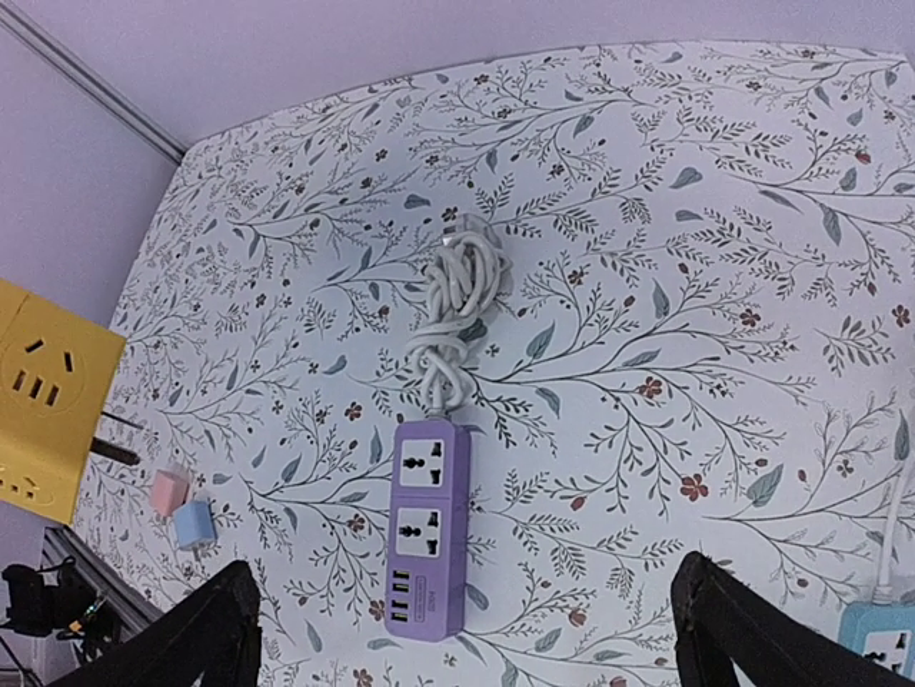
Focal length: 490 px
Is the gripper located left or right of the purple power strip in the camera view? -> Right.
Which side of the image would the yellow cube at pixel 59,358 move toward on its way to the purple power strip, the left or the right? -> Right.
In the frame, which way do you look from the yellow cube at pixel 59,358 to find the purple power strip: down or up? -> Down.
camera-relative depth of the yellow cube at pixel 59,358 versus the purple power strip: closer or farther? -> Closer.
